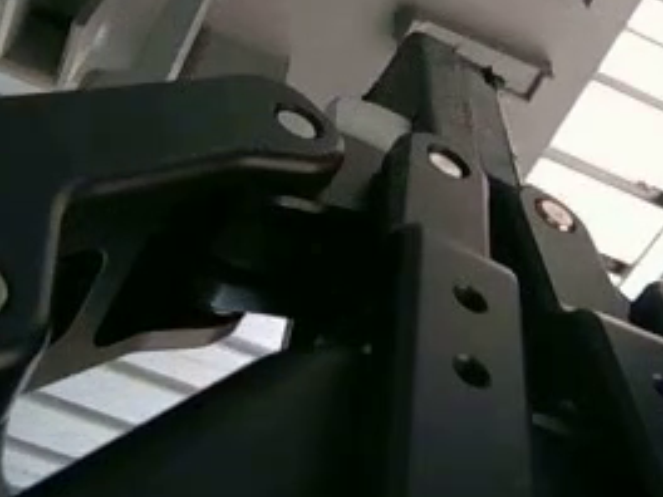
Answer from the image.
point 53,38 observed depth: 35.8 cm
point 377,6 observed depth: 36.1 cm
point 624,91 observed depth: 38.4 cm
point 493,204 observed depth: 13.4 cm
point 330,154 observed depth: 11.5 cm
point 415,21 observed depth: 35.3 cm
